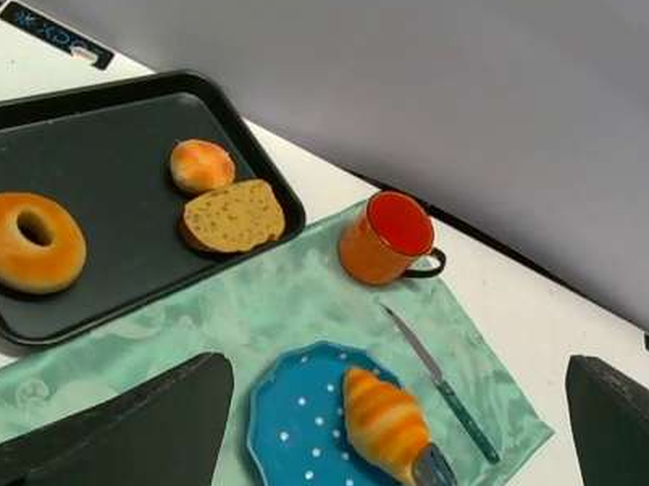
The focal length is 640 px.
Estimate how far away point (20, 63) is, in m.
0.649
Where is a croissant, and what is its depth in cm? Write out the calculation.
Position in the image: (380, 418)
Opposite edges: (365, 458), (409, 392)
Apparent span = √((409 − 365)² + (458 − 392)²) = 79 px
Actual span ≈ 7.8 cm
Distance = focal length × actual span / apparent span = 640 × 7.8 / 79 = 63.2 cm
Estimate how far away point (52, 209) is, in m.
0.565
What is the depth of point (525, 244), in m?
0.950
